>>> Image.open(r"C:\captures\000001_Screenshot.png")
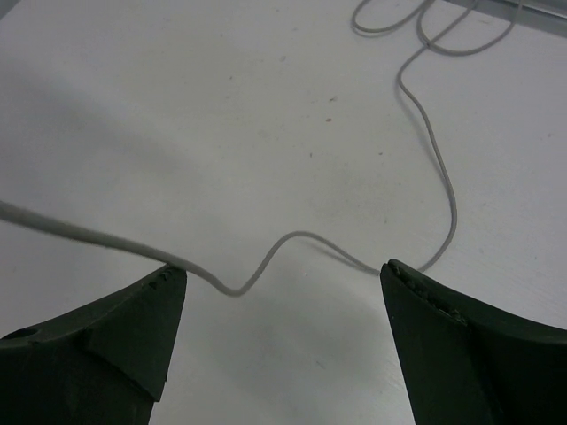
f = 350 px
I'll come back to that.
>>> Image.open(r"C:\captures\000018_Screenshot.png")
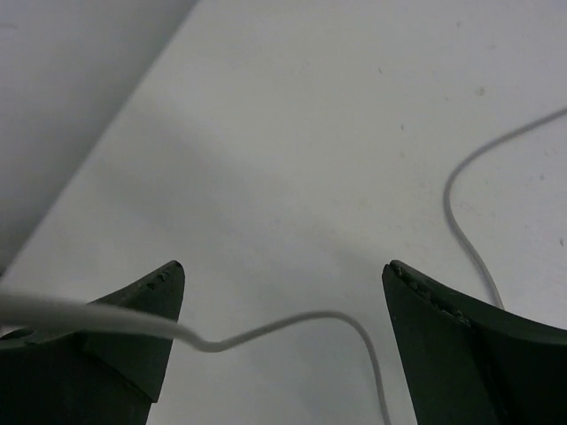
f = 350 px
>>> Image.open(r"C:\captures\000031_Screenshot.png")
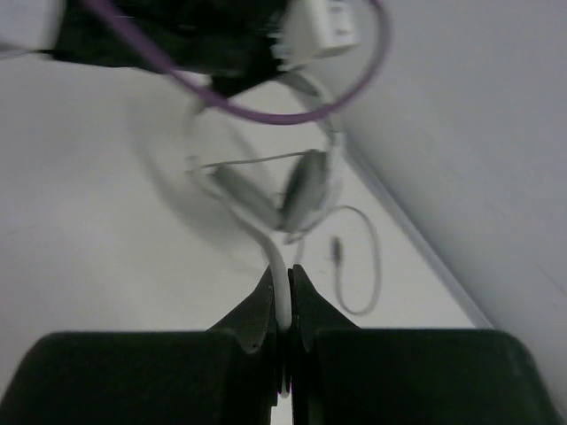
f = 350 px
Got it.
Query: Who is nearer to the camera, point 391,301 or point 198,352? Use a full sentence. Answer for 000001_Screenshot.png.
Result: Between point 391,301 and point 198,352, the one closer to the camera is point 391,301.
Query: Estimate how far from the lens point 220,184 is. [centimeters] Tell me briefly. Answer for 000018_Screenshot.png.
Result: Point 220,184 sits 39.2 centimetres from the camera.
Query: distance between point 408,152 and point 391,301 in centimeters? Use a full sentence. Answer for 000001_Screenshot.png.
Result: A string stretched from point 408,152 to point 391,301 would measure 26.0 centimetres.
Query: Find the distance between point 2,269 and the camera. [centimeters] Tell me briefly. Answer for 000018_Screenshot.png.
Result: Looking through the camera, point 2,269 is about 59.8 centimetres away.
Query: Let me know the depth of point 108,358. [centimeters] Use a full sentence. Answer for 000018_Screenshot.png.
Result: As far as I can tell, point 108,358 is 8.5 centimetres from the camera.
